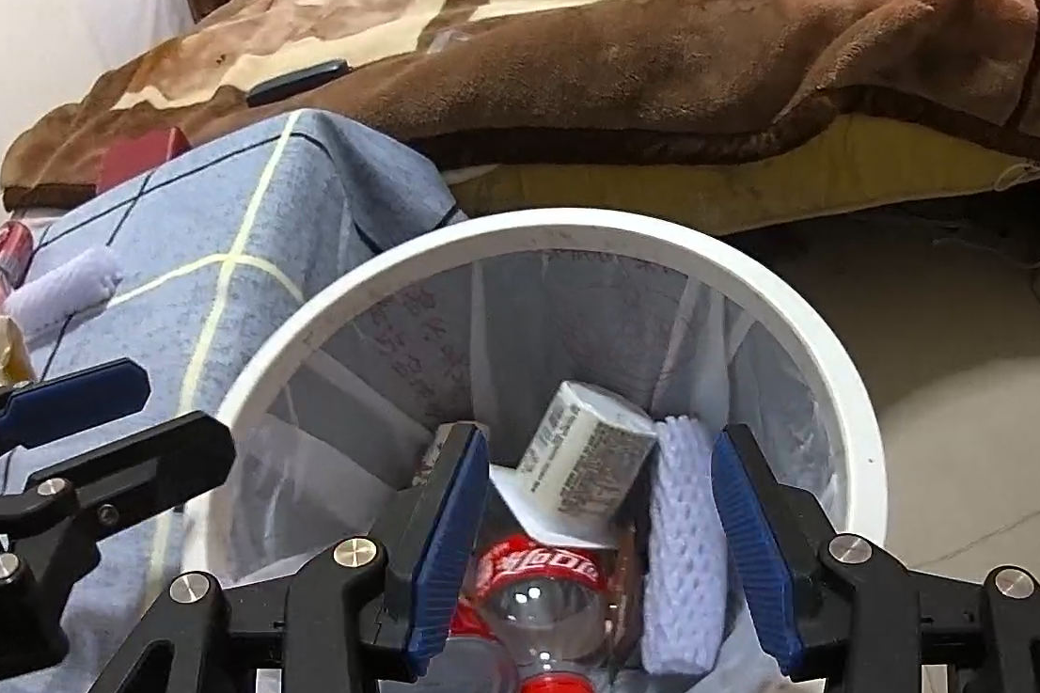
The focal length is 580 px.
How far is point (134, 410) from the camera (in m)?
0.145
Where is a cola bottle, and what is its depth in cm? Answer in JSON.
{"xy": [543, 591], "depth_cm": 20.8}
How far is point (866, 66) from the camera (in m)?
0.532
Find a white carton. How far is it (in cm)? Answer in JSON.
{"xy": [585, 446], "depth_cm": 23.7}
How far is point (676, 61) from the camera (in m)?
0.546
